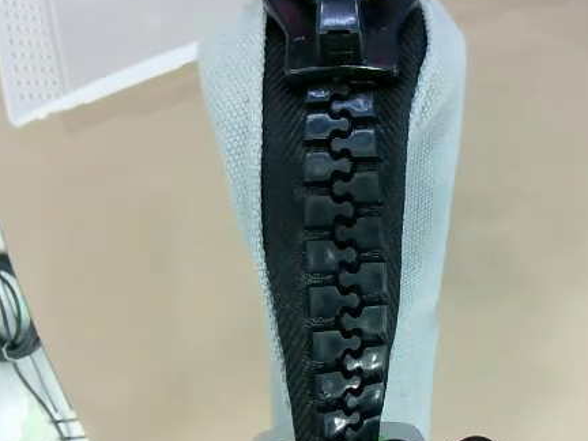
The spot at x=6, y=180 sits 419 mm from the camera.
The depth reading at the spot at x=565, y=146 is 355 mm.
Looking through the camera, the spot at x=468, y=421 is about 411 mm away.
